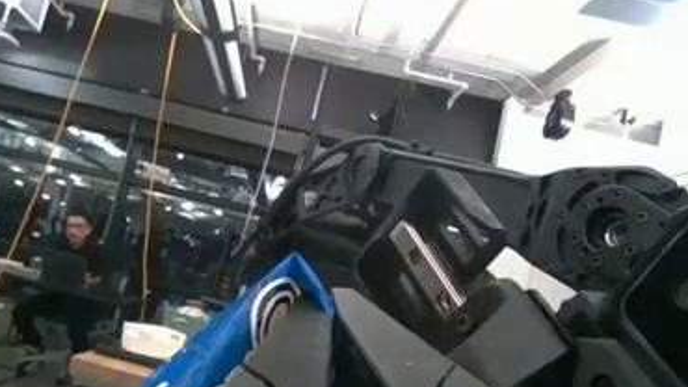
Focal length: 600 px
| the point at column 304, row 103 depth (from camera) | 4.70 m |
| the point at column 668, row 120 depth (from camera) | 4.25 m |
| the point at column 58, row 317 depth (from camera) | 4.04 m |
